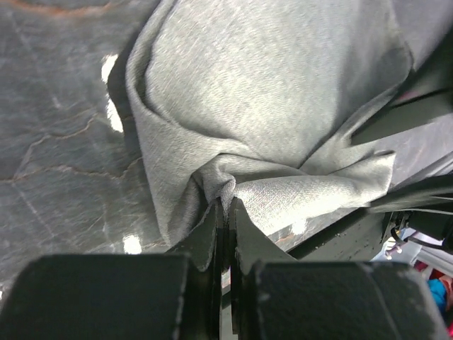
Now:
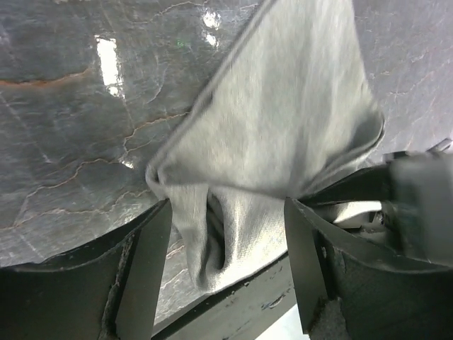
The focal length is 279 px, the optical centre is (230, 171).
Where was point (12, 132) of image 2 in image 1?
[20, 64]
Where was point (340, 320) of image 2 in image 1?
on the gripper
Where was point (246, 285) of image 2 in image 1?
hidden
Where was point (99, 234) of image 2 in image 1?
[108, 203]
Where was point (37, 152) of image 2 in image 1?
[47, 93]
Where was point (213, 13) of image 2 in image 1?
out of view
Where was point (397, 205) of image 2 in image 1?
moved
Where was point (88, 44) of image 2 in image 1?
out of view
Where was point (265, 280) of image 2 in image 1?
hidden
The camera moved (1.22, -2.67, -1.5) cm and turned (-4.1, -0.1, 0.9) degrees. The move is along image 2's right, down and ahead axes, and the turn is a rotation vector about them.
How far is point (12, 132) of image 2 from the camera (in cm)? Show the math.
Same point in image 1: (20, 64)
Lens distortion: small
Without the rotation = (20, 64) rotated by (4.1, 0.1, -0.9) degrees = (13, 44)
Shift in y = 44 - 132 = -88 px
Pixels from centre = 44 - 171 = -127 px
Depth = (focal length · move down - pixels from centre · move ahead) / shift = (279 · (-2.67) - (-127) · (-1.5)) / (-88) = (-744.93 - 190.5) / (-88) = -935.43 / (-88) = 10.6 cm
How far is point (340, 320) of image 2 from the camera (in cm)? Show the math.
Same point in image 1: it moves with the camera, so can't triangulate
Depth by eye ≈ 7.5 cm
